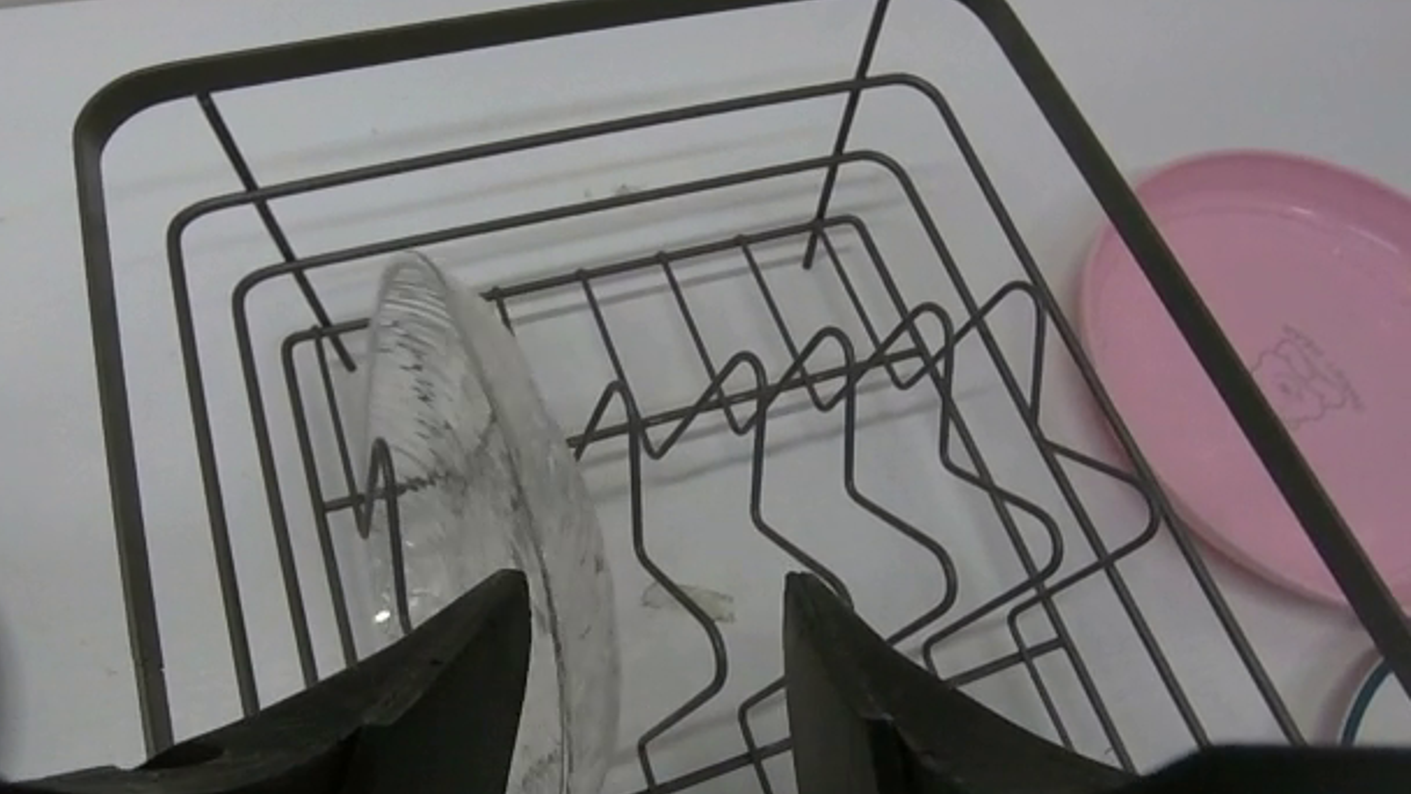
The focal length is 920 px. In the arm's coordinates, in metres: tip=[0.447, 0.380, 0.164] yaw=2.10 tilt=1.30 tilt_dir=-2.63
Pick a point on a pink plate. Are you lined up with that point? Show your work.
Pink plate: at (1296, 247)
Where the gripper would land if lowered straight down: (641, 734)
Offset right in the picture: about 0.274 m
Offset up in the picture: about 0.207 m
Picture right, in the arm's axes = (cos(yaw), sin(yaw)) = (cos(2.10), sin(2.10)) = (-0.505, 0.863)
Picture up, in the arm's axes = (-sin(yaw), cos(yaw)) = (-0.863, -0.505)
Move = offset right * picture right + offset up * picture up = 0.274 * (-0.505, 0.863) + 0.207 * (-0.863, -0.505) = (-0.317, 0.132) m
Target = tip + move = (0.447, 0.380) + (-0.317, 0.132) = (0.130, 0.512) m
Distance to move = sqrt((-0.317)^2 + 0.132^2) = 0.343 m
Lined up (within 0.02 m)? 0.343 >= 0.02, so no
